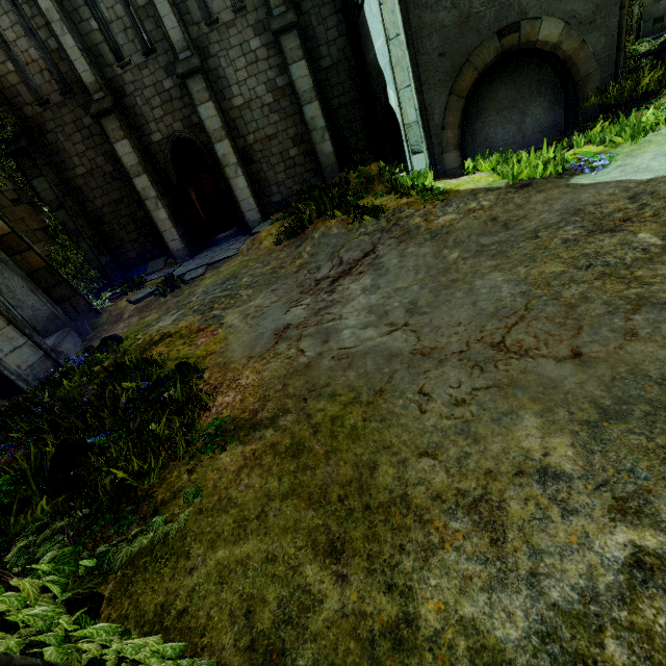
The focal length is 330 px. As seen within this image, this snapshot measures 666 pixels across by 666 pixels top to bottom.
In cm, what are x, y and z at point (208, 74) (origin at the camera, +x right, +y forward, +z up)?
(-414, 1109, 861)

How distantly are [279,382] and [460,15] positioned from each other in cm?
829

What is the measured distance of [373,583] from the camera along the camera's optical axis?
1946mm

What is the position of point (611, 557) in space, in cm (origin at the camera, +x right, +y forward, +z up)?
(141, 168, -113)

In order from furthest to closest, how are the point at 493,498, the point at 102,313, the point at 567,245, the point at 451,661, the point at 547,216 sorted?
the point at 102,313 > the point at 547,216 > the point at 567,245 > the point at 493,498 > the point at 451,661

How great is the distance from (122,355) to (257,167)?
8.95 metres

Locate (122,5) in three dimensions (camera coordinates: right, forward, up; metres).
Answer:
(-6.47, 10.23, 10.05)

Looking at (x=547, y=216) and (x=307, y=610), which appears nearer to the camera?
(x=307, y=610)

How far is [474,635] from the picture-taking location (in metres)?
1.63

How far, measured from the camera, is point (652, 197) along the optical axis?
416 centimetres

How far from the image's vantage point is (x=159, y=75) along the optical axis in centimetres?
1109

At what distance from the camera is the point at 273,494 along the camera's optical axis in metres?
2.57

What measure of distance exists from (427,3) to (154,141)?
9796 millimetres

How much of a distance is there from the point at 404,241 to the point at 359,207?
1904 millimetres

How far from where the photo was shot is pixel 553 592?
1663 millimetres

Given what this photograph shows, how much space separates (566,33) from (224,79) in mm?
9769

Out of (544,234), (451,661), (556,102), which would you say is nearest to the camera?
(451,661)

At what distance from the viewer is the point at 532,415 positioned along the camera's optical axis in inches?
95.4

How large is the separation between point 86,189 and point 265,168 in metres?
6.84

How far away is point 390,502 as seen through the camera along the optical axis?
228 cm

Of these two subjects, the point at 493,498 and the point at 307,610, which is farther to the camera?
the point at 493,498

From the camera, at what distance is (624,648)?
1.44 m

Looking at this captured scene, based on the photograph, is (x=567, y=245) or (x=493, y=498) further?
(x=567, y=245)
